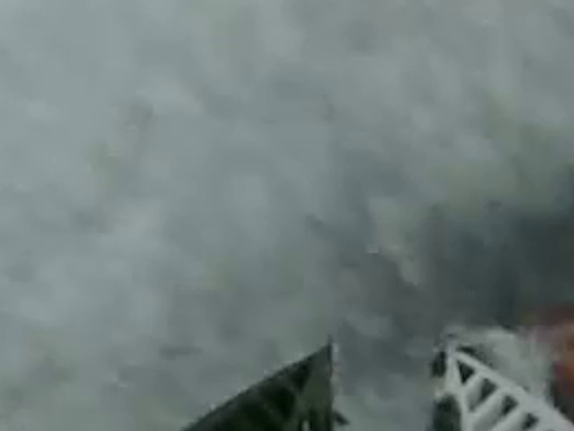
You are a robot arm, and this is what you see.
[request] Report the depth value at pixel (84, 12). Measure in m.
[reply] about 0.320 m
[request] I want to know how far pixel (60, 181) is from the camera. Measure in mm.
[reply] about 274 mm
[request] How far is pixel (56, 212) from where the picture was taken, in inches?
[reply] about 10.5 in
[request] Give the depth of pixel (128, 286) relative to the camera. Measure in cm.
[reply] about 24.1 cm
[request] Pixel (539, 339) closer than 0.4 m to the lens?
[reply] yes
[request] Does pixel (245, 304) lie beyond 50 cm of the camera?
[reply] no
